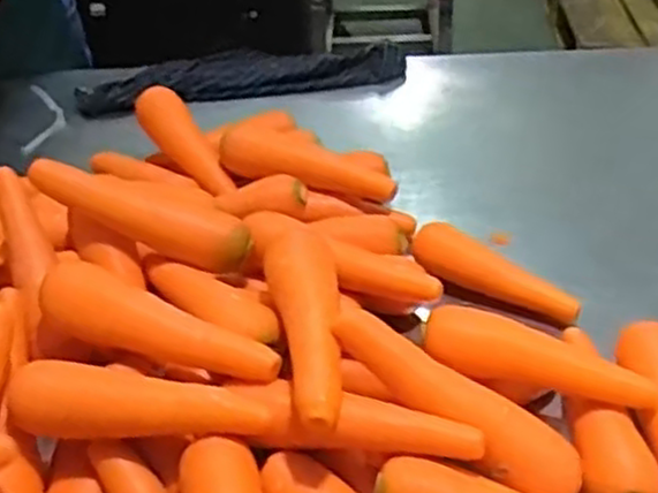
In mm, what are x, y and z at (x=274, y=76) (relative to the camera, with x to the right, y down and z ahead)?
(-71, -222, 1124)

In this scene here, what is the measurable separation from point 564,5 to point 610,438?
2380 mm

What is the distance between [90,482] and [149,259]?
0.678 ft

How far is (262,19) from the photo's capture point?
7.735ft

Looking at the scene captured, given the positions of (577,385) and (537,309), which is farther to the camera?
(537,309)

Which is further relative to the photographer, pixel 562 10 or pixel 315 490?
pixel 562 10

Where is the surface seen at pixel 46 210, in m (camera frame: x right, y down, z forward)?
(-0.260, -0.033, 0.793)

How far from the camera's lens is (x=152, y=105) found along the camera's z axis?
94.7cm

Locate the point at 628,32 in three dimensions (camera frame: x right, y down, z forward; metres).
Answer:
(0.874, -0.623, 2.513)

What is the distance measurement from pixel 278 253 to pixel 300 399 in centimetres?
15.2

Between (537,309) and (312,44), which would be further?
(312,44)

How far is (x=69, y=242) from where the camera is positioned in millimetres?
789

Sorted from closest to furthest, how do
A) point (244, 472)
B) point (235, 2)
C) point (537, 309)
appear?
point (244, 472)
point (537, 309)
point (235, 2)

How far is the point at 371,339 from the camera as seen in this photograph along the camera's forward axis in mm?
613

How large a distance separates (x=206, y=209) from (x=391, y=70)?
0.466 metres

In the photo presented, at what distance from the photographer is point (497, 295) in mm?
785

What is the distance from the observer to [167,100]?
3.139ft

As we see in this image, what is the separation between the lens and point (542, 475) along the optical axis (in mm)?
594

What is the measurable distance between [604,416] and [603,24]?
220.0 cm

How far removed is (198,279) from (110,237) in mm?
90

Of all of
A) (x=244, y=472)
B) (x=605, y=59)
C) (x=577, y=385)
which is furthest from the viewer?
(x=605, y=59)

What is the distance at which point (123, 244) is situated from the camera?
751 mm

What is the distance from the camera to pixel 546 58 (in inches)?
45.65
